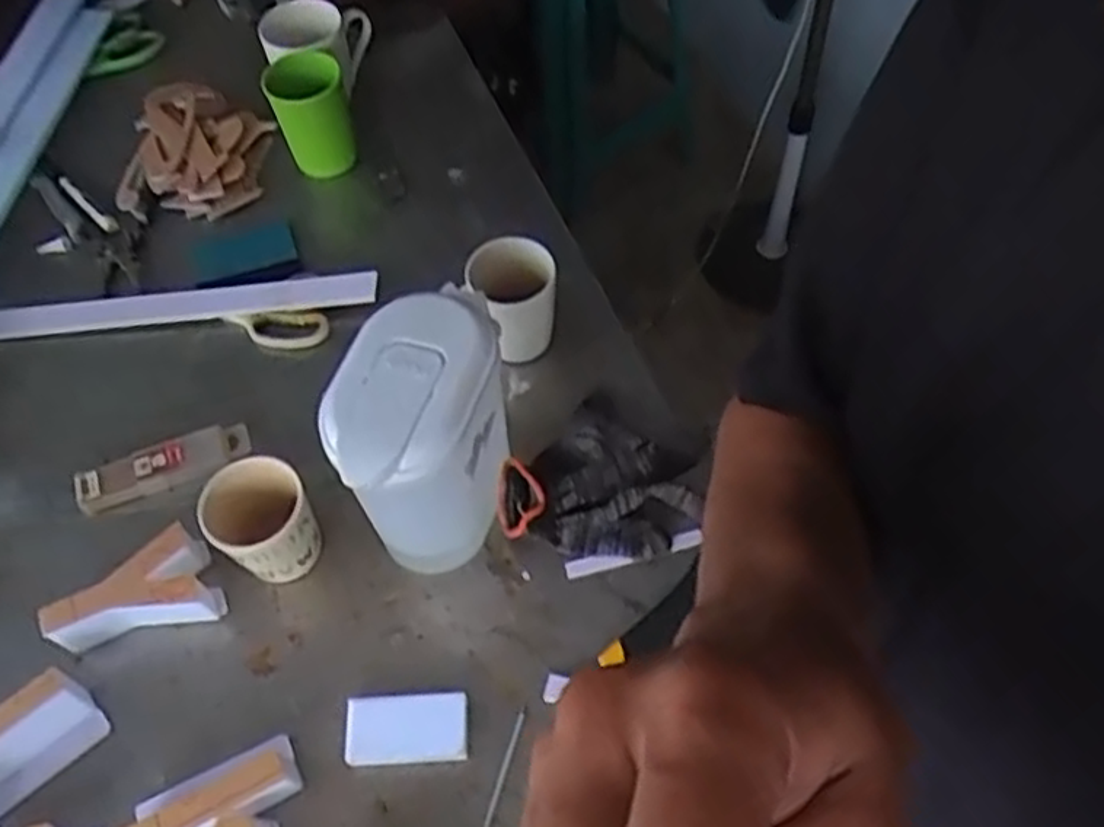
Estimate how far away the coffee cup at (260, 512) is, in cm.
68.7
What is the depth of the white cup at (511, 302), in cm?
77.1
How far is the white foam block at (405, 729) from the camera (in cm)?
63.2
